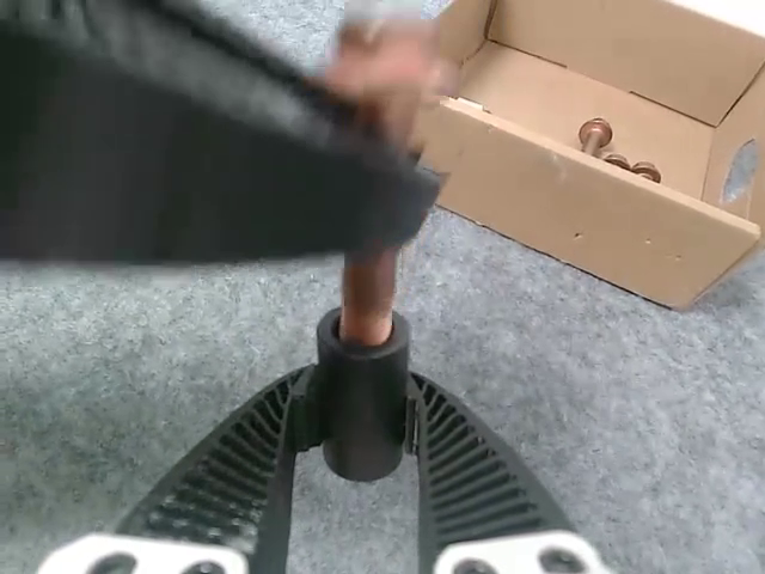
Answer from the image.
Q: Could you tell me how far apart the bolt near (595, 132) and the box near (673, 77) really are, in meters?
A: Between the bolt near (595, 132) and the box near (673, 77), the distance is 0.086 m.
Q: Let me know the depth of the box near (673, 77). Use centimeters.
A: From the lens, the box near (673, 77) is about 38.0 cm away.
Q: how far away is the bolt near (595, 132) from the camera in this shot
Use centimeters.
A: From the lens, the bolt near (595, 132) is about 35.0 cm away.
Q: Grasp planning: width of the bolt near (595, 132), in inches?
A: The bolt near (595, 132) measures 0.8 in across.
